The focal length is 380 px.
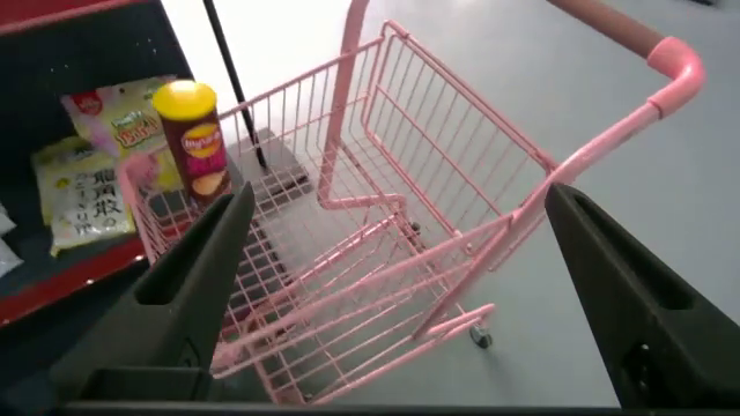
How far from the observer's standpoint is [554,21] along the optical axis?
7.055ft

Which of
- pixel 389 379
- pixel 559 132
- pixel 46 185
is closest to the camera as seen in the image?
pixel 46 185

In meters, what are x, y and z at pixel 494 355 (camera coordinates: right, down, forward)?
(0.361, 0.416, 1.106)

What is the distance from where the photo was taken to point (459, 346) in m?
1.115

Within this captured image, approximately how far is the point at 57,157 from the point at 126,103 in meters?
0.255

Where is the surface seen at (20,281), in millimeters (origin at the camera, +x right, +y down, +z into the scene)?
(-568, 112, 623)

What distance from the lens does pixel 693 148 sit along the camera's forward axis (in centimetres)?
163.0

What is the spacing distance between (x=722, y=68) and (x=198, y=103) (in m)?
2.557

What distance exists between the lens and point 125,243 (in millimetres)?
669

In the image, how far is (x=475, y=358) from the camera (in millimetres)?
1098

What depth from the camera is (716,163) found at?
1.592 meters

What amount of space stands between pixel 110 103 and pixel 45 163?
251 millimetres

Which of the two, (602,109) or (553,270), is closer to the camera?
(553,270)

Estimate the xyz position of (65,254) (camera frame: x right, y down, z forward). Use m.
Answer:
(-0.517, 0.073, 0.649)

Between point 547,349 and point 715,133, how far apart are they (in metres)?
1.375

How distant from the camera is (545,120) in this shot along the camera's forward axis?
5.774 ft

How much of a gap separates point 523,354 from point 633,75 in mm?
1676

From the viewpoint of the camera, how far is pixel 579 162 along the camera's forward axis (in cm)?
37.8

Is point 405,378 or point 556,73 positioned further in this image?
point 556,73

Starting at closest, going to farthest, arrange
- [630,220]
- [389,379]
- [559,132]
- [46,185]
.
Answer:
[46,185], [389,379], [630,220], [559,132]

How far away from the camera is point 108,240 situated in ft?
2.168

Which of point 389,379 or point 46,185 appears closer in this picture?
point 46,185

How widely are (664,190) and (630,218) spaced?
9.34 inches
